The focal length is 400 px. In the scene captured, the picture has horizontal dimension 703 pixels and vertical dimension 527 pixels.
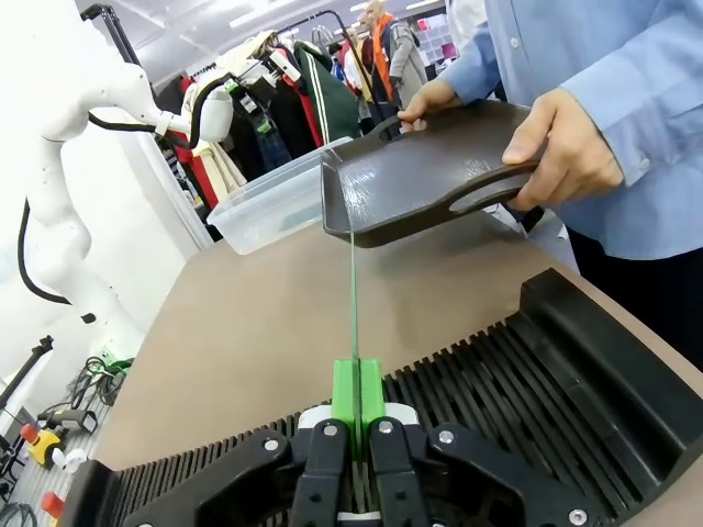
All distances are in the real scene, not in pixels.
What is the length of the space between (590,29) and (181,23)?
14.831 ft

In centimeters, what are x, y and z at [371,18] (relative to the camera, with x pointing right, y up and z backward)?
(16.4, 214.4, -289.6)

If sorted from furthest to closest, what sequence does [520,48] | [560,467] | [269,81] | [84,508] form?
[269,81]
[520,48]
[84,508]
[560,467]

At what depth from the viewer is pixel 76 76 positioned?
2.170 ft

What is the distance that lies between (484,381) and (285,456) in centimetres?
18.8

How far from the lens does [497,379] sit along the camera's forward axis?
253 mm

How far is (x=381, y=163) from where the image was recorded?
21.15 inches

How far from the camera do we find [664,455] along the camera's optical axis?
135 millimetres

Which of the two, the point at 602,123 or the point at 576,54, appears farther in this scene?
the point at 576,54

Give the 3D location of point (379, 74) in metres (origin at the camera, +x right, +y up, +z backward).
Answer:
(0.229, 1.670, -3.086)

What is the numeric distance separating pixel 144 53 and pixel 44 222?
411.9cm

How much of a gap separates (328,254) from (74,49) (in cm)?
185.3

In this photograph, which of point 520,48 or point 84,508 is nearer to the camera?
point 84,508

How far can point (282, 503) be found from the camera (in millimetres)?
107

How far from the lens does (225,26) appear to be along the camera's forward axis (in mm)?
4374

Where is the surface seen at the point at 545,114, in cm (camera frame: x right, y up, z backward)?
(14.3, 11.6, -25.5)

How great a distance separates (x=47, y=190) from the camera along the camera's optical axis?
71.4 centimetres

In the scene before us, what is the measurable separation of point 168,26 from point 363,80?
2216mm

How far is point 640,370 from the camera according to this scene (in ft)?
0.562

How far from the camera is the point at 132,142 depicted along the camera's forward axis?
1.793 metres

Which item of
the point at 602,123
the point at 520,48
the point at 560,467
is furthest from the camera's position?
the point at 520,48

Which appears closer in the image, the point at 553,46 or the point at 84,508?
the point at 84,508

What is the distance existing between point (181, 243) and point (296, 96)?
0.961m
